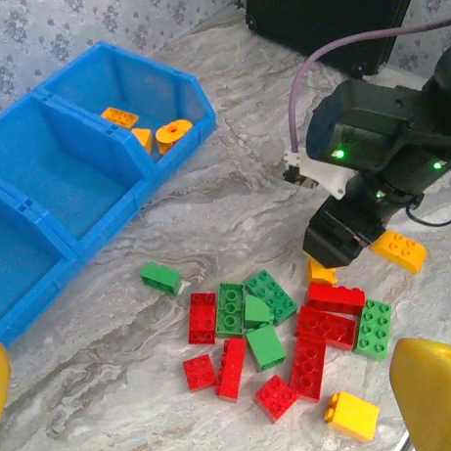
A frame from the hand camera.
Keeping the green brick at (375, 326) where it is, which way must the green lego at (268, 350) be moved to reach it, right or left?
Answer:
Right.
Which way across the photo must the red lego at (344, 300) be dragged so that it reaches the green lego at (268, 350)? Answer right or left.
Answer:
Left.
